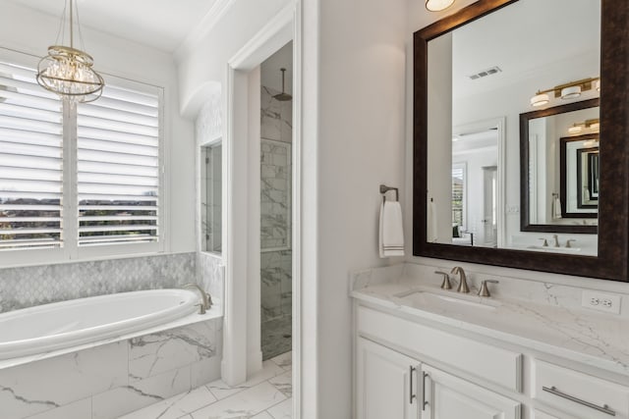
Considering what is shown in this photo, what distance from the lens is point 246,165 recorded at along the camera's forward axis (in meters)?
2.54

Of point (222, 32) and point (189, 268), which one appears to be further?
point (189, 268)

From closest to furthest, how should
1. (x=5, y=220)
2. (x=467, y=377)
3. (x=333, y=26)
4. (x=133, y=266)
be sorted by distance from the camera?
1. (x=467, y=377)
2. (x=333, y=26)
3. (x=5, y=220)
4. (x=133, y=266)

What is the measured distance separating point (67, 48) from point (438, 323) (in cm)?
263

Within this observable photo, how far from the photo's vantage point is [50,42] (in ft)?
8.93

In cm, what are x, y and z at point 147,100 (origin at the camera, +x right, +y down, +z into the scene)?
(-171, -112, 324)

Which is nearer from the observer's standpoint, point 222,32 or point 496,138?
point 496,138

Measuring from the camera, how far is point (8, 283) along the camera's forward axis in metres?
2.52

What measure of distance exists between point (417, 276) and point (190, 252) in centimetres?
248

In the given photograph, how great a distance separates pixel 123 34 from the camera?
3.00 metres

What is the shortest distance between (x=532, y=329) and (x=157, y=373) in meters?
2.30

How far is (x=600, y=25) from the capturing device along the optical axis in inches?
52.1

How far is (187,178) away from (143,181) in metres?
0.43

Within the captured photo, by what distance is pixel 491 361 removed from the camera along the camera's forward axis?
1221mm

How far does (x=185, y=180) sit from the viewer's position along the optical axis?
346 cm

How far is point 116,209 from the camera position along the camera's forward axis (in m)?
3.05

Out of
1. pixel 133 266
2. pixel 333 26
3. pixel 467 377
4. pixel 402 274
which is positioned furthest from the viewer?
pixel 133 266

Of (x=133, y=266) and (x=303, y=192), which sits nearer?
(x=303, y=192)

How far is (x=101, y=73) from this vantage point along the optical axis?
2.98m

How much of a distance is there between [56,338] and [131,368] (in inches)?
19.1

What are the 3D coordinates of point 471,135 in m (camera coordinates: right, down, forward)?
(0.89, -0.42, 1.80)

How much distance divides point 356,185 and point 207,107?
2.20 metres

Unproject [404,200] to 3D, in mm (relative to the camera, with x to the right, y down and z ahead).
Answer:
(583, -57, 2047)
